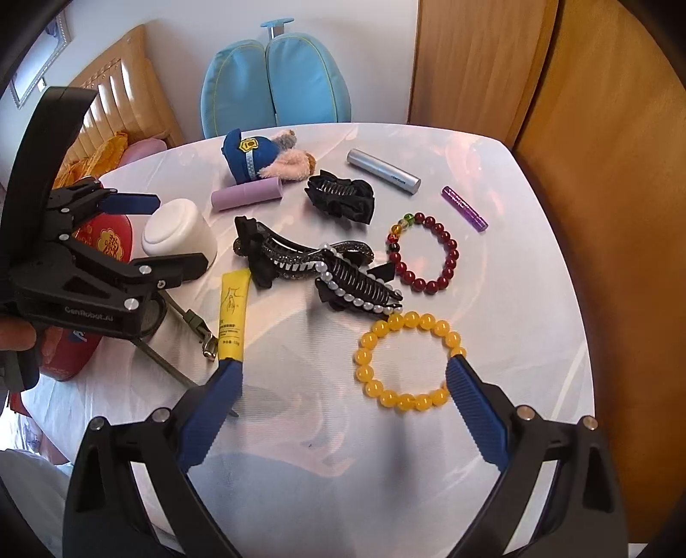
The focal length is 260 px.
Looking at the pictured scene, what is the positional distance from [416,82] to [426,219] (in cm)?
90.2

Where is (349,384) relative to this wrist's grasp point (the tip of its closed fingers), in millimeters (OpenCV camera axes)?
(1, 30, 39)

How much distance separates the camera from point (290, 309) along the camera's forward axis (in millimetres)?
195

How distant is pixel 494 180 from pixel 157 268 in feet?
1.10

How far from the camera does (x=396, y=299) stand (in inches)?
7.49

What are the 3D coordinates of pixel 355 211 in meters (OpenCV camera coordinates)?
(0.008, -0.061, 0.211)

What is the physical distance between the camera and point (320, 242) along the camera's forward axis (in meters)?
0.22

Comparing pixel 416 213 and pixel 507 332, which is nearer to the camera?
pixel 507 332

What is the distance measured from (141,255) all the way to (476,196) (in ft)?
1.24

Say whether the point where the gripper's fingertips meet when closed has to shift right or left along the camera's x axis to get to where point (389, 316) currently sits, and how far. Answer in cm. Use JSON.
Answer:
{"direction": "right", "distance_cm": 3.0}

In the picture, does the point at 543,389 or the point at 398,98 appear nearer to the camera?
the point at 543,389

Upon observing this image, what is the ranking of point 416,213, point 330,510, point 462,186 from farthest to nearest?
point 462,186
point 416,213
point 330,510

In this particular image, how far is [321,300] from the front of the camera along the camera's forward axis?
0.18 metres

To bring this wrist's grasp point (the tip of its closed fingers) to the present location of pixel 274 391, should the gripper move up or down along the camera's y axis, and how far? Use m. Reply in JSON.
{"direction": "down", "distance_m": 0.036}

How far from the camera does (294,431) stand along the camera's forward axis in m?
0.15

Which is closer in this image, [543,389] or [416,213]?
[543,389]

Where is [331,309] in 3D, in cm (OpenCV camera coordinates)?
(-1.1, 1.8, 19.4)

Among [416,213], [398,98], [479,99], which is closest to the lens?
[416,213]

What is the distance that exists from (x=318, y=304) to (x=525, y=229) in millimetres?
224

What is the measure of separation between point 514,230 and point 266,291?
0.802 ft

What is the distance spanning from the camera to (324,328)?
18.8 centimetres

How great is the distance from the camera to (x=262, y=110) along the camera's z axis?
60.4 centimetres

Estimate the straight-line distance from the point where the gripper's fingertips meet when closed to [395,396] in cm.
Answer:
5.5

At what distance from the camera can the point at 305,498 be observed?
0.13 meters

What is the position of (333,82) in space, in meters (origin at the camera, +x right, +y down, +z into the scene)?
(-0.031, -0.530, 0.533)

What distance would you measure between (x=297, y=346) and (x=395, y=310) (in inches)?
2.94

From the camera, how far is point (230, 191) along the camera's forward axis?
0.23 meters
